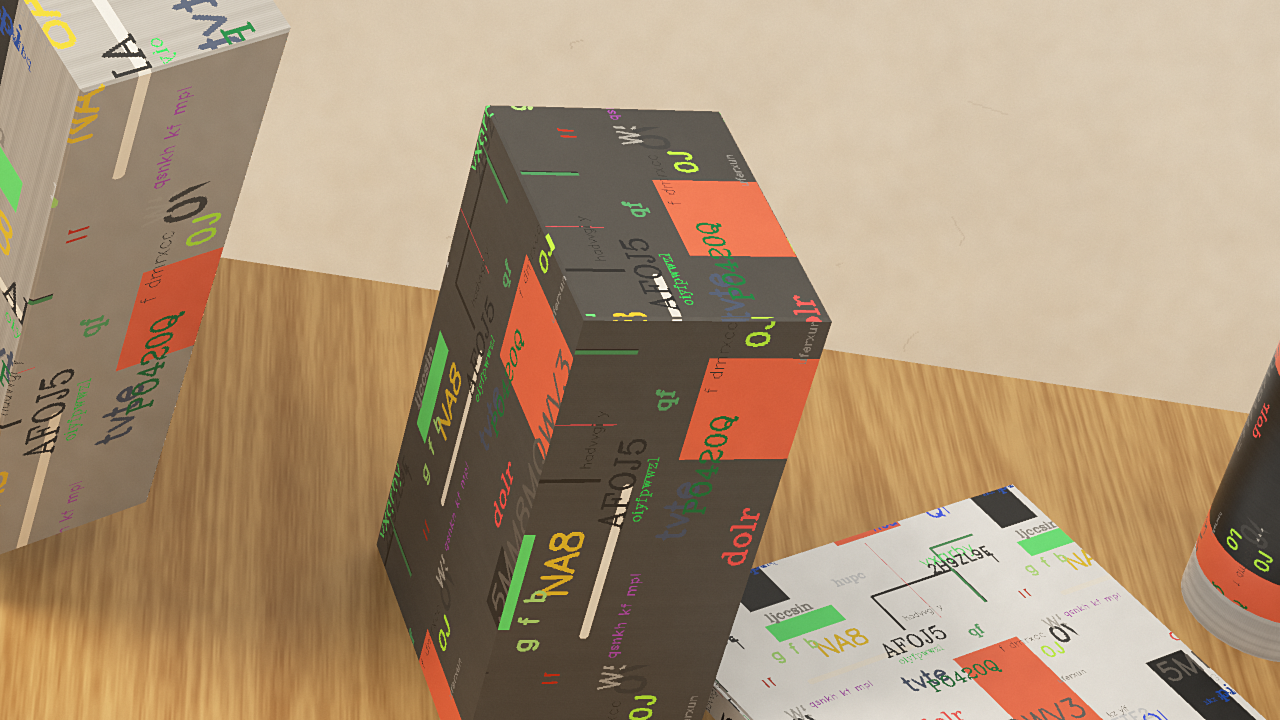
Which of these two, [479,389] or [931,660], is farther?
[931,660]

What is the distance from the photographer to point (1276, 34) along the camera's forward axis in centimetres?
160.3

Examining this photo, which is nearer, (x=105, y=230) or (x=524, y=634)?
(x=105, y=230)

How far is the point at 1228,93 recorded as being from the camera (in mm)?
1620

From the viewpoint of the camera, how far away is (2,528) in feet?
3.35

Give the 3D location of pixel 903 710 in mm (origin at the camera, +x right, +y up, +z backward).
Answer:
(76, -101, -1080)

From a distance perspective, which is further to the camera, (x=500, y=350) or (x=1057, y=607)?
(x=1057, y=607)

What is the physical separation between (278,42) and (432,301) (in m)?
0.31

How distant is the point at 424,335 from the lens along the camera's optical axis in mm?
1190

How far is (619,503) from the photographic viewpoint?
3.229 feet

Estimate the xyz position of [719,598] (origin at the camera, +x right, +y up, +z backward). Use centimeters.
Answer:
(2.2, -6.5, -101.8)

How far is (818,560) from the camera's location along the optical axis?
1127mm

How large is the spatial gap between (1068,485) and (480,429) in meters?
0.27

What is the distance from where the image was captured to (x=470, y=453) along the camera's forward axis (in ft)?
3.35

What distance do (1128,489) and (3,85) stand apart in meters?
0.45

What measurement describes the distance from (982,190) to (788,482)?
49.5cm

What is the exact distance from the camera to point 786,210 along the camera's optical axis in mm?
1642

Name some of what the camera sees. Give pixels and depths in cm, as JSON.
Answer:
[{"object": "box", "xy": [597, 417], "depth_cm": 96.3}]
